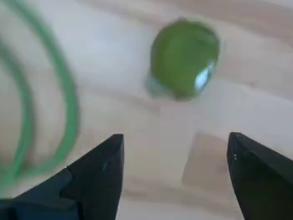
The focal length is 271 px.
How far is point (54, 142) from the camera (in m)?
0.21
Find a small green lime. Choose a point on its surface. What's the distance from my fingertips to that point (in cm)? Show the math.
Where the fingertips would meet: at (176, 143), depth: about 10.9 cm
Small green lime: at (185, 59), depth: about 18.0 cm
Forward = object depth - fingertip depth = 18.0 - 10.9 = 7.1 cm
Right of the fingertips: about 1.3 cm
Down from the fingertips: about -4.4 cm
Total distance = sqrt(forward^2 + right^2 + down^2) = sqrt(7.1^2 + 1.3^2 + (-4.4)^2) = 8.5 cm
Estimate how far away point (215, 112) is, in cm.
21.0
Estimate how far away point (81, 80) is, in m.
0.21
